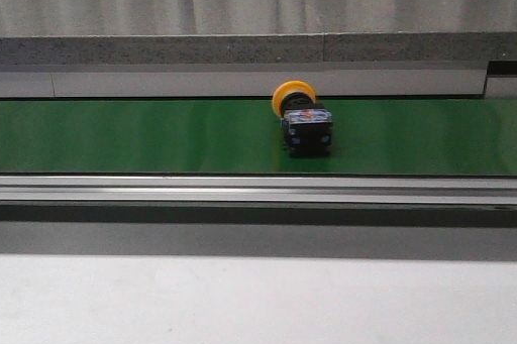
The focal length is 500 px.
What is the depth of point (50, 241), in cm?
40.0
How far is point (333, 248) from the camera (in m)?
0.384
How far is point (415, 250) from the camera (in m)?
0.381
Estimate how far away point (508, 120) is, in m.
0.429
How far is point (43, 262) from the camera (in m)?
0.375
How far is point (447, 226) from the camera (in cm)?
40.8
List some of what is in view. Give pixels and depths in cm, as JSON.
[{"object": "grey cabinet front panel", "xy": [368, 83], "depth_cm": 68.0}]
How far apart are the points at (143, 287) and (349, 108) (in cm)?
24.4
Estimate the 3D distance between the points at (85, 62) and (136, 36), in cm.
8.7
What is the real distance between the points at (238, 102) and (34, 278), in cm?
23.7
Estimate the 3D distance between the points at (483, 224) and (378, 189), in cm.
11.7
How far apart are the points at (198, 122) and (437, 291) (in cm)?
23.7
